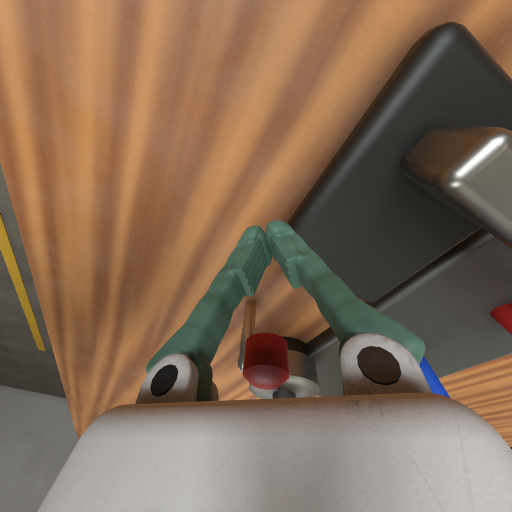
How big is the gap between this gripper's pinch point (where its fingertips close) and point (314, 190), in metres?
0.060

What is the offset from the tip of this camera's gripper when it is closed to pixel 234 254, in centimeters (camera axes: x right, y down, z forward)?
(-2.2, 1.0, -2.0)

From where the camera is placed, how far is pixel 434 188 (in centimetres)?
10.4

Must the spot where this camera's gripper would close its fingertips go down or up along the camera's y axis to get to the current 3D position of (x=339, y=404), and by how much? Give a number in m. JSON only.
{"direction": "down", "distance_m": 0.040}

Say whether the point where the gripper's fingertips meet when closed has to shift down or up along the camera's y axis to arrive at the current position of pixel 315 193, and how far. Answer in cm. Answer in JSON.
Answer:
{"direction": "up", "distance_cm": 3.9}

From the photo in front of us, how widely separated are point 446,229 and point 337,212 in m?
0.092

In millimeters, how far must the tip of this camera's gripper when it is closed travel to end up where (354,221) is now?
78

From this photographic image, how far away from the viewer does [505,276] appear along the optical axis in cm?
19.5

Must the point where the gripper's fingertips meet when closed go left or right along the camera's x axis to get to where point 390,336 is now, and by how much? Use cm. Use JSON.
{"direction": "right", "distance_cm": 3.0}

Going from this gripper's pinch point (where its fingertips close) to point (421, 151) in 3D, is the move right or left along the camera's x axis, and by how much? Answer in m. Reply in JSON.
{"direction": "right", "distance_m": 0.087}

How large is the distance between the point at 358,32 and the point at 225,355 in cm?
43.5

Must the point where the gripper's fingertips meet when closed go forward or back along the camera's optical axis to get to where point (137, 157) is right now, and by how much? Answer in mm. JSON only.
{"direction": "forward", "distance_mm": 31}

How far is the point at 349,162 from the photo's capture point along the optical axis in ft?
0.438

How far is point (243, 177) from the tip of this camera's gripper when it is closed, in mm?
72

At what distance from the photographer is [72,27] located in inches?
4.80

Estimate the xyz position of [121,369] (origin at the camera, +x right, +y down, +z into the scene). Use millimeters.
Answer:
(-311, 262, 441)

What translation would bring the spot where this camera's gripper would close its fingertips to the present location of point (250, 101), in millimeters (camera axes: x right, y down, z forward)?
(-13, -101, 4)

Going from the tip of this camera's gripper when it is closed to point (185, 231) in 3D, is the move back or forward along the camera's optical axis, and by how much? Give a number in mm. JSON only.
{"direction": "forward", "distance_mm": 73}

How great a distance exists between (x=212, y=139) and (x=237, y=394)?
56.6 centimetres

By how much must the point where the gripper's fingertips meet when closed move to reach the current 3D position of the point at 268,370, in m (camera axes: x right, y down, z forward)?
(-0.003, 0.070, -0.037)
